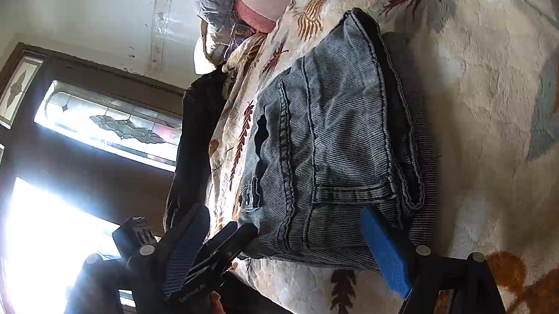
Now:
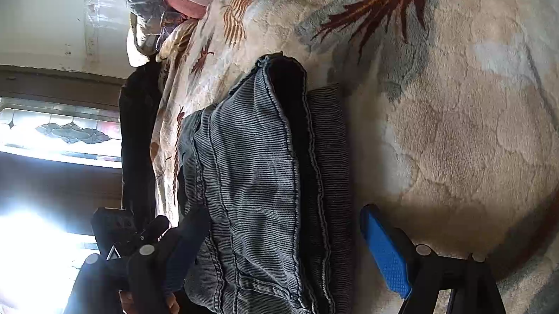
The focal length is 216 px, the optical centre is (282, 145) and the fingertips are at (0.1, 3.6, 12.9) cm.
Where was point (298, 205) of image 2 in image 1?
[384, 91]
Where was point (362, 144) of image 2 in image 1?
[424, 66]
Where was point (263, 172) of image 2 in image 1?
[351, 81]
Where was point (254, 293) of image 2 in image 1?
[333, 205]
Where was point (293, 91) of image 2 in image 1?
[371, 31]
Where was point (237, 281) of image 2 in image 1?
[313, 199]
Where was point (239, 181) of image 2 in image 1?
[328, 95]
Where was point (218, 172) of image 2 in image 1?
[308, 94]
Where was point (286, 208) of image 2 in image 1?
[374, 95]
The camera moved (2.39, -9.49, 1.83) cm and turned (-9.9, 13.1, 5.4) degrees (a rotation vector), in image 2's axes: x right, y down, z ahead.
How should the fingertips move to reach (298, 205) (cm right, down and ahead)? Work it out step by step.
Same point in image 1: (384, 91)
Lens distortion: significant, but it mostly cancels in the depth
Without the rotation = (384, 91) rotated by (9.9, -13.1, -5.4) degrees = (326, 48)
Shift in y = 48 − 205 = -157 px
Pixels from centre = 48 − 145 = -97 px
Depth = (focal length × move down − pixels from centre × move ahead) / shift = (216 × (-9.49) − (-97) × 1.83) / (-157) = (-2049.84 − (-177.51)) / (-157) = -1872.33 / (-157) = 11.9 cm
Right of the camera = (x − centre x) × depth / focal length = (298 − 282) × 11.9 / 216 = 0.9 cm
Down from the camera = (y − centre y) × depth / focal length = (205 − 145) × 11.9 / 216 = 3.3 cm
From the fingertips = (right, down, depth) − fingertips = (0.9, 3.3, 11.9) − (0.1, 3.6, 12.9) = (0.8, -0.3, -1.0) cm
Between the fingers? yes
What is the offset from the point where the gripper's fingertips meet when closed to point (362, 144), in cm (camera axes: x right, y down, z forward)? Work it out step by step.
Same point in image 1: (424, 66)
Lens distortion: too large to triangulate
Depth by eye ≈ 12.0 cm
Right of the camera ≈ 4.7 cm
Down from the camera ≈ 0.0 cm
From the fingertips = (right, down, depth) − fingertips = (4.7, 0.0, 12.0) − (0.1, 3.6, 12.9) = (4.6, -3.6, -0.9) cm
Between the fingers? no
